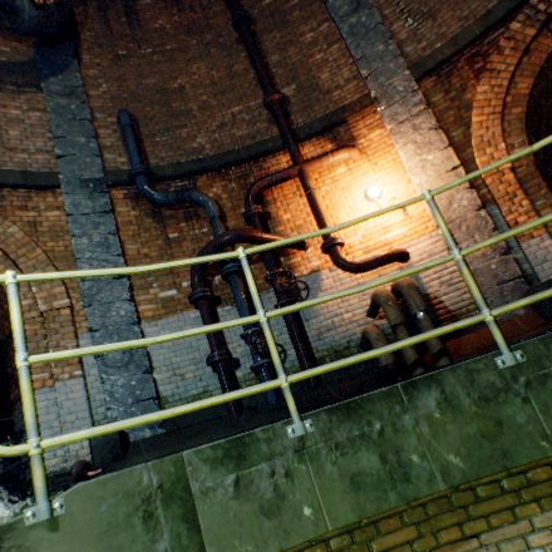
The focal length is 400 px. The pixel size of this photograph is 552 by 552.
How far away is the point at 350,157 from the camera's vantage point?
702 centimetres

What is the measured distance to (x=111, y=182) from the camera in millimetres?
6884

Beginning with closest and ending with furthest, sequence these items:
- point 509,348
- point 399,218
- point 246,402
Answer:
1. point 509,348
2. point 246,402
3. point 399,218

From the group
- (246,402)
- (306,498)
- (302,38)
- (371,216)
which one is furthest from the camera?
(302,38)

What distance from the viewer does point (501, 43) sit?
653cm

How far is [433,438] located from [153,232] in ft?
18.2

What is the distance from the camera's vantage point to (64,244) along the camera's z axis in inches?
243

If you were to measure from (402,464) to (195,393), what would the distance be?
3898 mm

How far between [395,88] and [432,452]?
6375 mm

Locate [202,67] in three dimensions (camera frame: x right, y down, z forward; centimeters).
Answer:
(-148, -407, 847)

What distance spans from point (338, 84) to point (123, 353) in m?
6.04

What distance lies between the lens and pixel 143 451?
15.4ft

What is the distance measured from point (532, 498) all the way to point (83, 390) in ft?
16.4

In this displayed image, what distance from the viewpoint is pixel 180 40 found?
8.74m

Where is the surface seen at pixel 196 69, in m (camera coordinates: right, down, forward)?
(-1.60, -4.02, 8.44)

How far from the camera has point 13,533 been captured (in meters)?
1.70

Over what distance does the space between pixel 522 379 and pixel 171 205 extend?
5.63 metres

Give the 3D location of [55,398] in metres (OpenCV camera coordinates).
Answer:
(-2.93, 1.64, 5.10)

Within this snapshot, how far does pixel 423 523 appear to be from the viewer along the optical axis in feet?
8.42

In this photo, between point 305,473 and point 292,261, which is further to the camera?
point 292,261

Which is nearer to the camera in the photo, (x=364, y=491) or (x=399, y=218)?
(x=364, y=491)

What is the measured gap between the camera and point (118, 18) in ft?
29.0
